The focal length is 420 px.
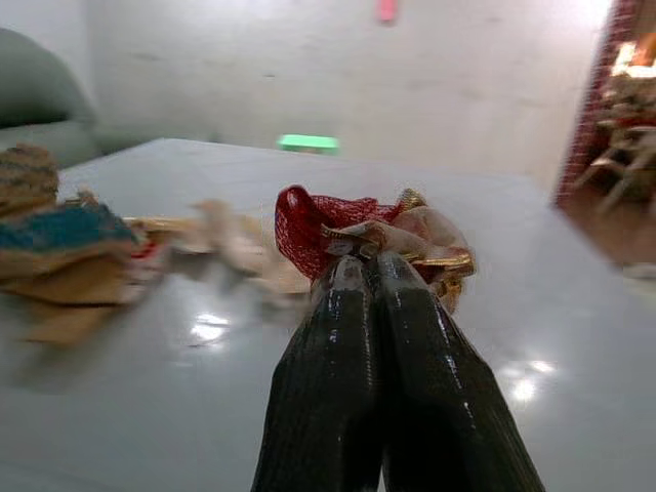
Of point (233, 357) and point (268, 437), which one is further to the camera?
point (233, 357)

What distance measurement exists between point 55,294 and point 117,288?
39 mm

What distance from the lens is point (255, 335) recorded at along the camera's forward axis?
0.941ft

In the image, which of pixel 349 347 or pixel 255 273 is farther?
pixel 255 273

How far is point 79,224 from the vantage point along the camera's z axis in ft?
0.790

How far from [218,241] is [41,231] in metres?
0.164

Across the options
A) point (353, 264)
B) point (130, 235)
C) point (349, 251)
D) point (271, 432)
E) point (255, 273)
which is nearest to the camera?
point (271, 432)

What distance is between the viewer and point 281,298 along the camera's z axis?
327 mm

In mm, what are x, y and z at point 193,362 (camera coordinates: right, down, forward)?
(-82, 74, 257)

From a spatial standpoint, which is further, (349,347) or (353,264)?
(353,264)

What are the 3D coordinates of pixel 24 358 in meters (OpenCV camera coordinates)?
(-0.182, 0.070, 0.252)

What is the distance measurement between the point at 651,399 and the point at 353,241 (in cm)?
25.5

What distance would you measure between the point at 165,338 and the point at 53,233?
0.305 ft

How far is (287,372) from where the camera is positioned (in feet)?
0.209

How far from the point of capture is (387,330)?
0.068 metres

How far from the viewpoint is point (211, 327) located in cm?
29.1

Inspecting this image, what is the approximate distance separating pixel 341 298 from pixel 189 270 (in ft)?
1.034

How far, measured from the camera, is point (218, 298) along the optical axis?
12.76 inches

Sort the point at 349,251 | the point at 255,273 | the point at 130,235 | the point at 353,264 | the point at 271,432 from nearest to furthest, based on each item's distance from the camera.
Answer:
the point at 271,432 → the point at 353,264 → the point at 349,251 → the point at 130,235 → the point at 255,273

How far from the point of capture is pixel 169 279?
0.345m

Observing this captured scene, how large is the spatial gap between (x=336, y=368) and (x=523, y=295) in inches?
13.97

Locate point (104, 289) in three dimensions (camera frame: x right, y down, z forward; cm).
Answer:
(-16.3, 3.5, 30.6)

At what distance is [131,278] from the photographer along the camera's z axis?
326 mm
